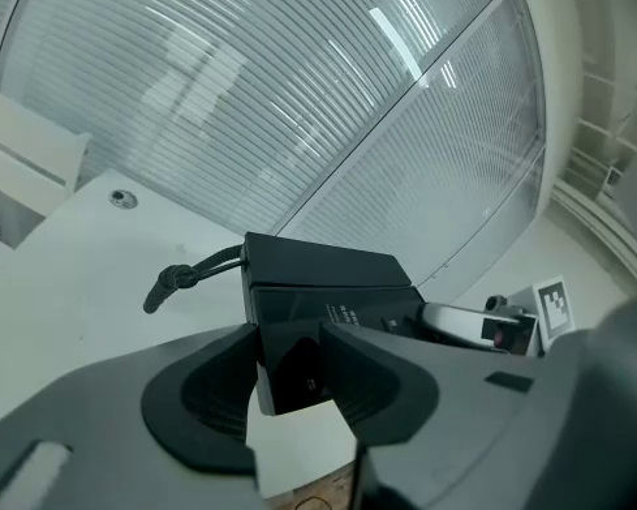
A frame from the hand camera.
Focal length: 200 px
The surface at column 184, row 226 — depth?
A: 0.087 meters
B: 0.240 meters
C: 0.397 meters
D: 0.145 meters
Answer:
C
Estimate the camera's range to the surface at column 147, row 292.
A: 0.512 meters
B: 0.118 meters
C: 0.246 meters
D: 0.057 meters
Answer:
C
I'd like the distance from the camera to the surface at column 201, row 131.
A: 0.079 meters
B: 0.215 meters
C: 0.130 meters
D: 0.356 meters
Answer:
D
